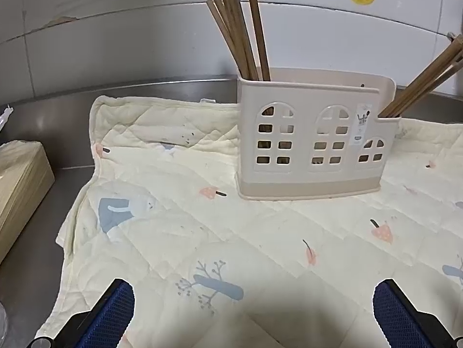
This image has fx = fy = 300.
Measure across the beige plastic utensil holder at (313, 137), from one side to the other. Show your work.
Actual size: about 15.6 cm
Edge pixels: (317, 197), (318, 69)
Size in the image = sqrt((318 - 317)^2 + (197 - 69)^2) = 128 px
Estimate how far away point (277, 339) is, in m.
0.215
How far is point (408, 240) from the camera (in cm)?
30.5
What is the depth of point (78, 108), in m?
0.364
